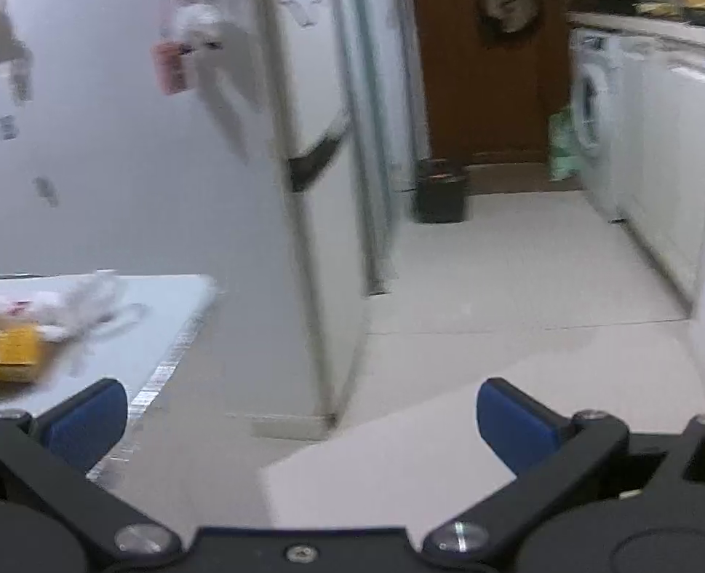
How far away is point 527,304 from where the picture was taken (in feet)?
5.887

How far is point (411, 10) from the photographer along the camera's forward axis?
2.587 m

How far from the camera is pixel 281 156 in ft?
3.359

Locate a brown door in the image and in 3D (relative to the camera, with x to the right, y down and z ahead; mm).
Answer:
(477,36), at (700, -1337, 2661)

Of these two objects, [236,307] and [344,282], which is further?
[344,282]

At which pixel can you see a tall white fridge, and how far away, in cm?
[121,94], 98.3 cm

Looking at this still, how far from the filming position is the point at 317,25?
3.819ft

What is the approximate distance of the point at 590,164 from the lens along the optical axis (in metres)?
2.436

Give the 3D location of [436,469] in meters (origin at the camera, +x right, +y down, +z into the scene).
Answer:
(0.202, 0.429, 1.217)

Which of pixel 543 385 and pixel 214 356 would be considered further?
pixel 543 385

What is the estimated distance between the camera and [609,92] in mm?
2039

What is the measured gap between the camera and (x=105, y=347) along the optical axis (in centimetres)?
42.4

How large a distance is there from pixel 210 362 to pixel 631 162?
6.512ft

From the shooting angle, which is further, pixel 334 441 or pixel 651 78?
pixel 651 78

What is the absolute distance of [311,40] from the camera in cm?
111.2

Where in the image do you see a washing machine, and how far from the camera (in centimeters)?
(597,123), 219.0 centimeters

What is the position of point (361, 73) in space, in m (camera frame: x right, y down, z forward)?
(0.035, -0.682, 1.649)

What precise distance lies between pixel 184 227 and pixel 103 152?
0.245 m

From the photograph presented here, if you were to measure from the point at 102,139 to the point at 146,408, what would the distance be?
0.876m

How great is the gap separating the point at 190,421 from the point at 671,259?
1.721 m
